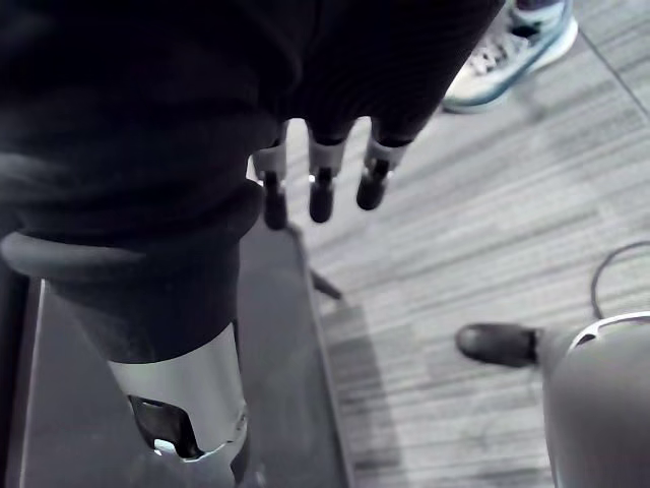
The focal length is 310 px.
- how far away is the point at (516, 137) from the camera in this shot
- 59.2 cm
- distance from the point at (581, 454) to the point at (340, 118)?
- 21.0 cm
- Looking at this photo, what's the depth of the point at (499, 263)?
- 55.6 cm
